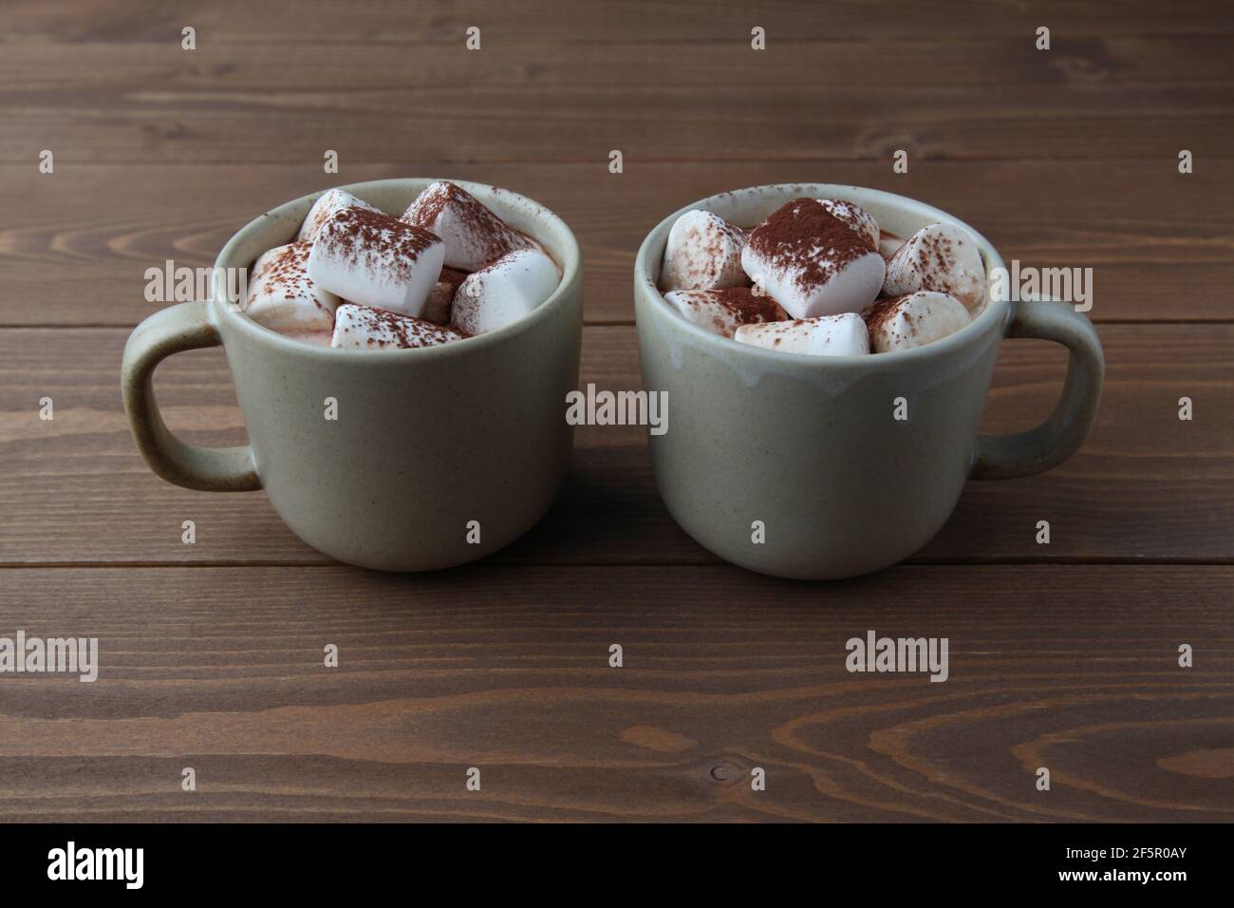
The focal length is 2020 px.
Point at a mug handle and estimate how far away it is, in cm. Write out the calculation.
Position in the image: (147, 411)
Edges: (152, 315), (204, 491)
Size in pixels = √((204 − 152)² + (491 − 315)²) = 184 px
Actual size ≈ 4.6 cm
Depth = focal length × actual size / size in pixels = 2020 × 4.6 / 184 = 50.5 cm
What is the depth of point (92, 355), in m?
0.61
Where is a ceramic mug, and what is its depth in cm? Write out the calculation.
Position in the image: (842, 418)
Edges: (649, 436), (1097, 395)
Size in pixels = √((1097 − 649)² + (436 − 395)²) = 450 px
Actual size ≈ 10.9 cm
Depth = focal length × actual size / size in pixels = 2020 × 10.9 / 450 = 48.9 cm
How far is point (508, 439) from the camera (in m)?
0.49
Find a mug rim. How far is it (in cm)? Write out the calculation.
Position in the image: (403, 354)
Edges: (211, 295), (581, 262)
Size in pixels = √((581 − 211)² + (295 − 262)²) = 371 px
Actual size ≈ 8.9 cm
Depth = focal length × actual size / size in pixels = 2020 × 8.9 / 371 = 48.5 cm
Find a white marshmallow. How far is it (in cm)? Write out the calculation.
Position in the image: (813, 262)
Edges: (751, 235), (877, 291)
Size in pixels = √((877 − 751)² + (291 − 235)²) = 138 px
Actual size ≈ 3.4 cm
Depth = focal length × actual size / size in pixels = 2020 × 3.4 / 138 = 49.8 cm
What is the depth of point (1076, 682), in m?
0.49
